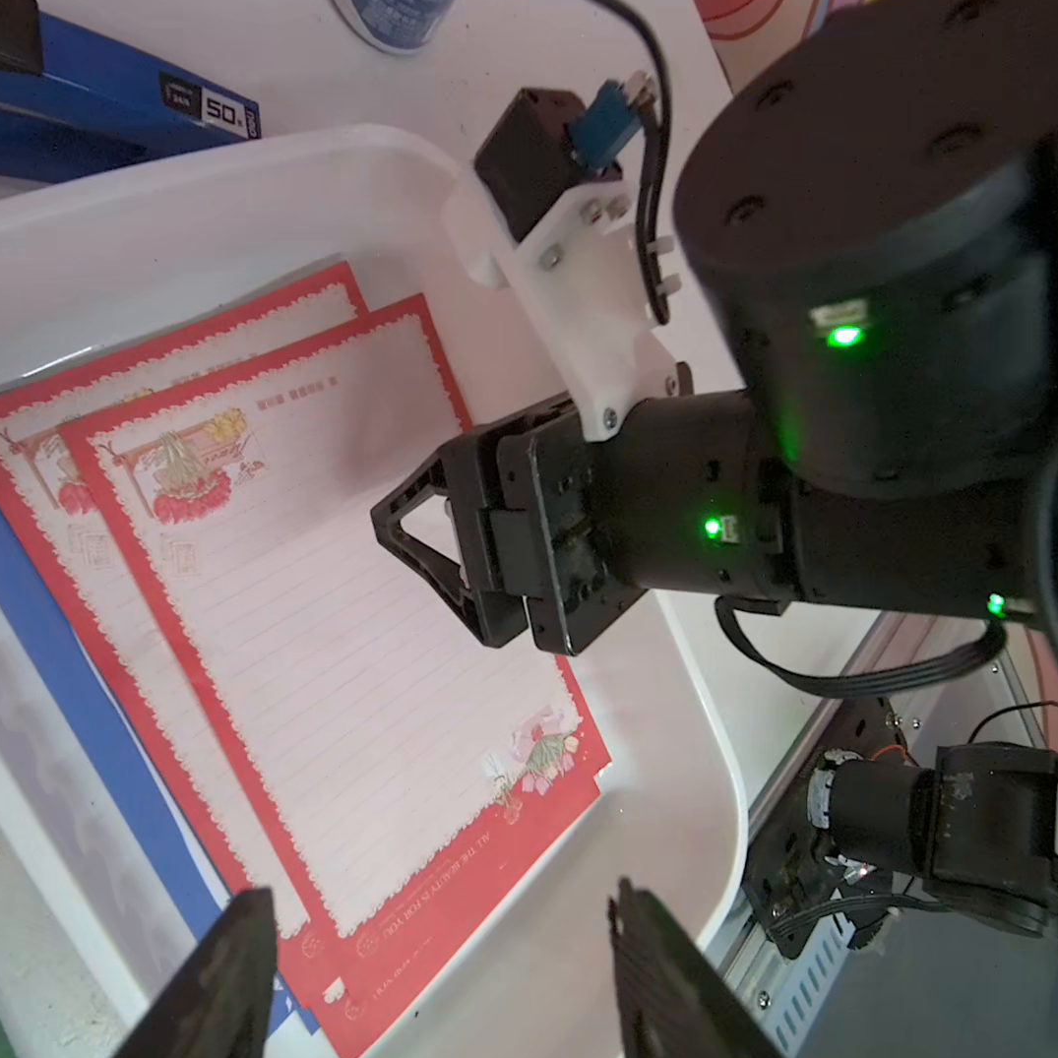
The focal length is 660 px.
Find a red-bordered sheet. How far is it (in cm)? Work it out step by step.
Location: (418, 751)
Endpoints: (241, 363), (481, 924)
Span in pixels = √((481 − 241)² + (924 − 363)²) = 610 px
Physical span ≈ 26.5 cm
Distance = focal length × physical span ÷ span in pixels = 660 × 26.5 ÷ 610 = 28.7 cm
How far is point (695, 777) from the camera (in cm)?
32.2
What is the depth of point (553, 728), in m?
0.344
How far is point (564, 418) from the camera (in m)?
0.190
